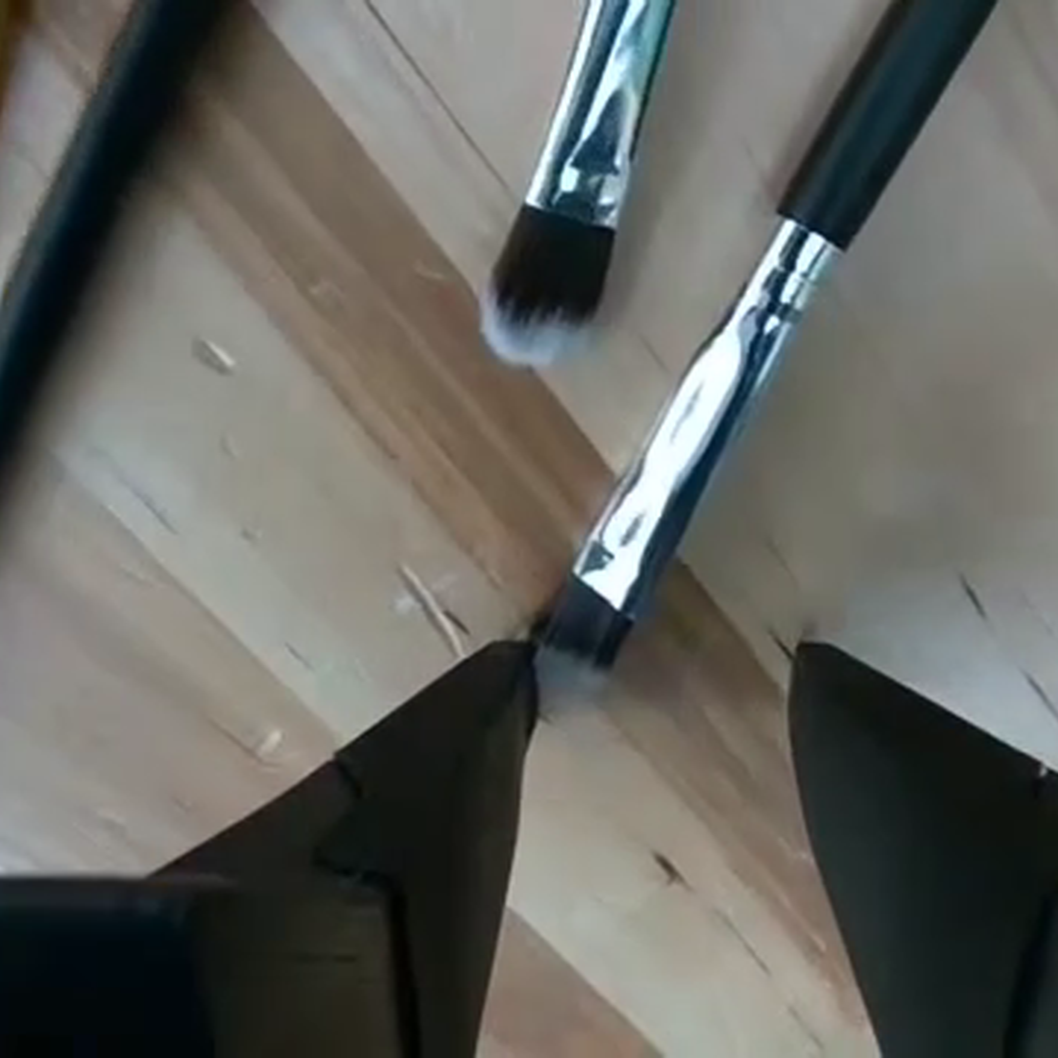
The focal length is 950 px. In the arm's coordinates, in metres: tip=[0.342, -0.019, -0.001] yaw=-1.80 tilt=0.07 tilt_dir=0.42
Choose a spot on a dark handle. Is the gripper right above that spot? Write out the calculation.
Dark handle: pixel (877, 98)
Going straight down, the gripper lands at: (660, 704)
Gap right in the picture ≈ 0.016 m
Gap up in the picture ≈ 0.062 m
Picture right, in the arm's axes = (cos(yaw), sin(yaw)) = (cos(-1.80), sin(-1.80)) = (-0.227, -0.974)
Picture up, in the arm's axes = (-sin(yaw), cos(yaw)) = (0.974, -0.227)
Move = gap right × picture right + gap up × picture up = 0.016 × (-0.227, -0.974) + 0.062 × (0.974, -0.227) = (0.057, -0.030) m
Goal = tip + move = (0.342, -0.019) + (0.057, -0.030) = (0.399, -0.049) m
Distance to move = √(0.057² + (-0.030)²) = 0.064 m
Lined up (within 0.02 m)? 0.064 ≥ 0.02, so no
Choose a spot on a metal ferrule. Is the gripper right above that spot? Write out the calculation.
Metal ferrule: pixel (636, 539)
Going straight down, the gripper lands at: (660, 704)
Gap right in the picture ≈ -0.003 m
Gap up in the picture ≈ 0.022 m
Picture right, in the arm's axes = (cos(yaw), sin(yaw)) = (cos(-1.80), sin(-1.80)) = (-0.227, -0.974)
Picture up, in the arm's axes = (-sin(yaw), cos(yaw)) = (0.974, -0.227)
Move = gap right × picture right + gap up × picture up = -0.003 × (-0.227, -0.974) + 0.022 × (0.974, -0.227) = (0.022, -0.002) m
Goal = tip + move = (0.342, -0.019) + (0.022, -0.002) = (0.364, -0.021) m
Distance to move = √(0.022² + (-0.002)²) = 0.022 m
Lined up (within 0.02 m)? 0.022 ≥ 0.02, so no
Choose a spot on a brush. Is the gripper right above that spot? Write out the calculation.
Brush: pixel (556, 251)
Going straight down, the gripper lands at: (660, 704)
Gap right in the picture ≈ -0.011 m
Gap up in the picture ≈ 0.050 m
Picture right, in the arm's axes = (cos(yaw), sin(yaw)) = (cos(-1.80), sin(-1.80)) = (-0.227, -0.974)
Picture up, in the arm's axes = (-sin(yaw), cos(yaw)) = (0.974, -0.227)
Move = gap right × picture right + gap up × picture up = -0.011 × (-0.227, -0.974) + 0.050 × (0.974, -0.227) = (0.051, -0.001) m
Goal = tip + move = (0.342, -0.019) + (0.051, -0.001) = (0.393, -0.020) m
Distance to move = √(0.051² + (-0.001)²) = 0.051 m
Lined up (within 0.02 m)? 0.051 ≥ 0.02, so no
